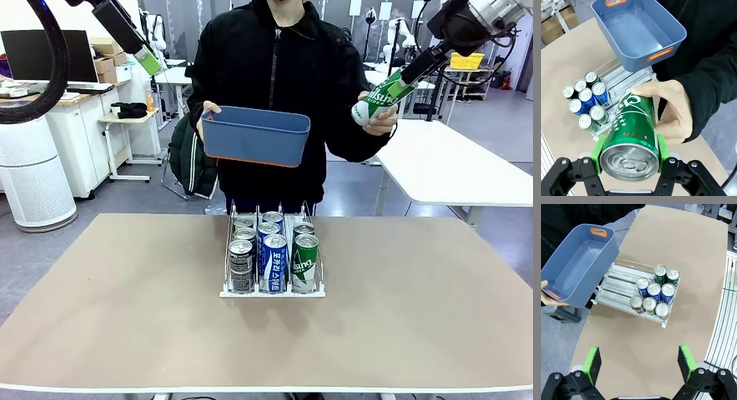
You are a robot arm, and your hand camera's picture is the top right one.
Q1. Find the distance between the green can @ <631, 132> and the camera. Report lengths in inches. A rough figure will do. Say it as you would aloud.
A1. Five inches.

Q2. What is the distance between the camera and pixel <555, 147> in inches? A rough figure will do. Say it as you would aloud.
A2. Twenty-two inches.

Q3. I'd like the distance from the camera to pixel <545, 183>. Report lengths in inches. A rough figure will do. Say it as you would aloud.
A3. Three inches.

